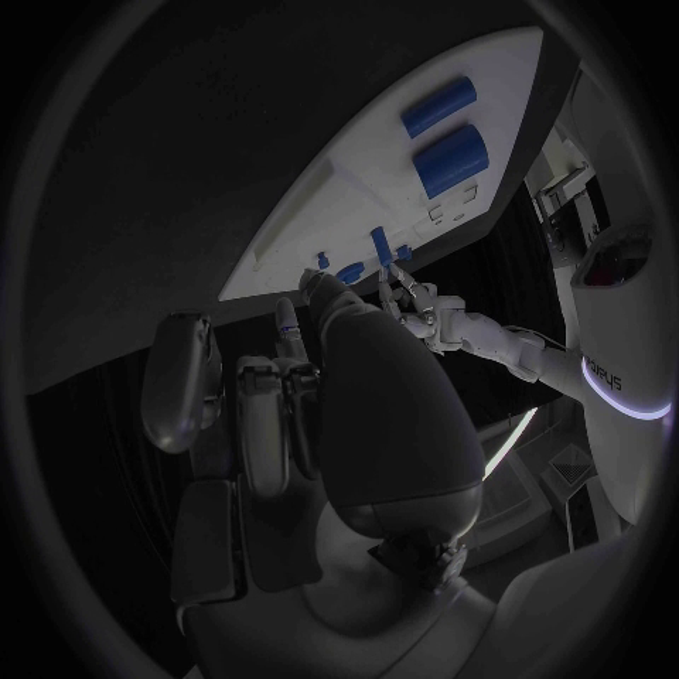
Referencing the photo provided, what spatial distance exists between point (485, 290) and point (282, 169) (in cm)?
146.2

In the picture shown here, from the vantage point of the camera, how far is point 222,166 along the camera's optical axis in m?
0.081

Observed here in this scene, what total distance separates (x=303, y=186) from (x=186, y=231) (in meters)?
0.092

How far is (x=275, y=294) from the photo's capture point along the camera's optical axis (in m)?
0.338

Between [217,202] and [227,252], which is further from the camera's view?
[227,252]

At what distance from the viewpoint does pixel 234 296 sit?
9.77 inches

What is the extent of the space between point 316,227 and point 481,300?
1386 mm

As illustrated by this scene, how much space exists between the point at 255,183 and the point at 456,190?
0.201 metres

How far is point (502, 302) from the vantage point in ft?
3.296

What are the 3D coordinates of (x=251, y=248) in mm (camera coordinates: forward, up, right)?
(164, 69, -79)

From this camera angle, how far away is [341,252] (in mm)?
249

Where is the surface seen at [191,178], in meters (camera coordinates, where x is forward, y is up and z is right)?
(0.077, 0.074, -0.082)

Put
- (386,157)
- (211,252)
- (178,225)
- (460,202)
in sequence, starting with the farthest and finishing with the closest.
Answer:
1. (460,202)
2. (211,252)
3. (386,157)
4. (178,225)

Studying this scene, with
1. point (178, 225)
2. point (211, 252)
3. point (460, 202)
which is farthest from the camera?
point (460, 202)

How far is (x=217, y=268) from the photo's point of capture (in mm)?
173

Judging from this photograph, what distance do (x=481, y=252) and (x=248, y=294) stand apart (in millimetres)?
1440

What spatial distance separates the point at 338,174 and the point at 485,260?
4.708ft

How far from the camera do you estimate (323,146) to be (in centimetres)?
10.0

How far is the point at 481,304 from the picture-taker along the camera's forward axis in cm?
106.4

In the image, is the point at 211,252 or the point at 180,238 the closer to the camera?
the point at 180,238

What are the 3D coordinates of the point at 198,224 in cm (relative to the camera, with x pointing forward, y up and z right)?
(11.0, 6.8, -10.0)

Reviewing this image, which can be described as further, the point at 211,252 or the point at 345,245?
the point at 345,245

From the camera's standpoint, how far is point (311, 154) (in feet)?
0.338
